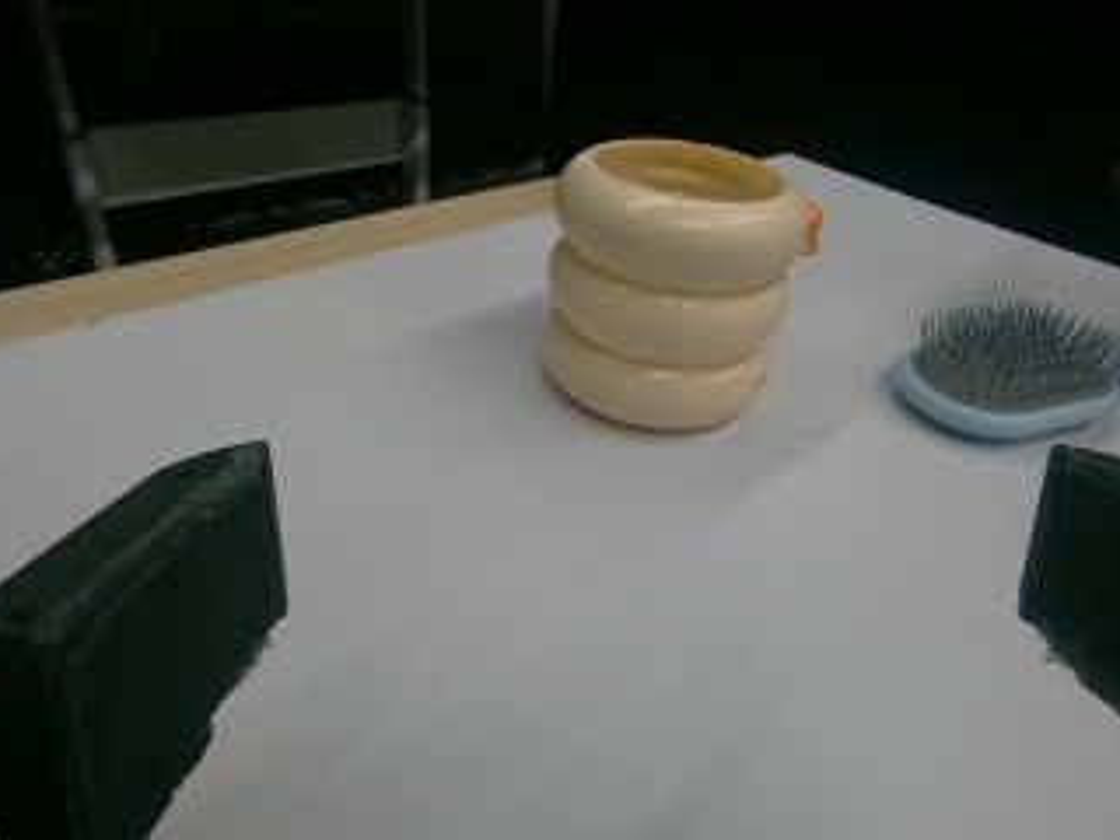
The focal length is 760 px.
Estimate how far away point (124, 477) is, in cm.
26.3
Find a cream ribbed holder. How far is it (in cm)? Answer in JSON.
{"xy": [691, 225], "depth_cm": 27.1}
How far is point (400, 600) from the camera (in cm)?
23.4
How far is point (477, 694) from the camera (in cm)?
21.0
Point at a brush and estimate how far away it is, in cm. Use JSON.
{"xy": [1013, 369], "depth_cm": 35.8}
